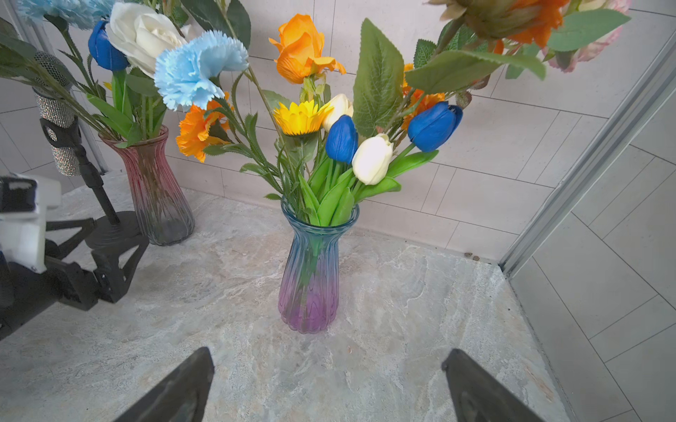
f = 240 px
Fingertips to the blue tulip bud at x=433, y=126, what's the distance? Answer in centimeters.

19 cm

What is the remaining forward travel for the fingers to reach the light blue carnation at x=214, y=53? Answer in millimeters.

142 mm

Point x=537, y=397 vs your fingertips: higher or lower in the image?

lower

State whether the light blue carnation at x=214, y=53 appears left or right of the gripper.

left

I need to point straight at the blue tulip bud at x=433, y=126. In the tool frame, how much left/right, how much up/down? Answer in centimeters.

9 cm right, 7 cm up

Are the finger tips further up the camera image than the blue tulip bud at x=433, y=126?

no

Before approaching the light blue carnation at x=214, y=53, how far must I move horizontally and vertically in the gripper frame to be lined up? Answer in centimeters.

8 cm left, 11 cm up

